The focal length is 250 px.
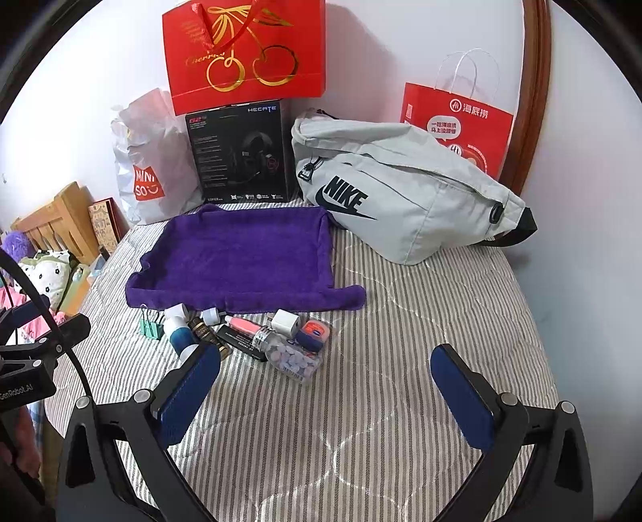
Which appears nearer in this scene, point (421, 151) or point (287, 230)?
point (421, 151)

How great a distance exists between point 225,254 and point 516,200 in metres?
0.489

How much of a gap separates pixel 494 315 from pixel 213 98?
624 millimetres

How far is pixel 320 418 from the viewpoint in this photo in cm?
23.5

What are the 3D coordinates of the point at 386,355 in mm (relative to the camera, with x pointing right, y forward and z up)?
(75, 288, -102)

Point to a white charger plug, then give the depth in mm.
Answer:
[286, 322], 297 mm

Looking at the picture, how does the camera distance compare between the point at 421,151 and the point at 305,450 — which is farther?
the point at 421,151

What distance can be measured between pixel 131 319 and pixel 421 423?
454 millimetres

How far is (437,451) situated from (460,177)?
1.077 feet

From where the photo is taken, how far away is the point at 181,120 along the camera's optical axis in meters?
0.389

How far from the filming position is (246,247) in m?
0.418

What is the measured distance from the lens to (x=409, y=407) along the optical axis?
0.241 meters

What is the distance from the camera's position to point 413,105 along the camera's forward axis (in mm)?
346

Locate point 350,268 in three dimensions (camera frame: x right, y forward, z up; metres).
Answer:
(0.038, 0.393, 0.009)

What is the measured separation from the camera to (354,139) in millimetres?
373

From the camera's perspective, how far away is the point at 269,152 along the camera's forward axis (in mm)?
438

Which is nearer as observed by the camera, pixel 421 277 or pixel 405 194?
pixel 405 194

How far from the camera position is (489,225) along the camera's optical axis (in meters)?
0.314
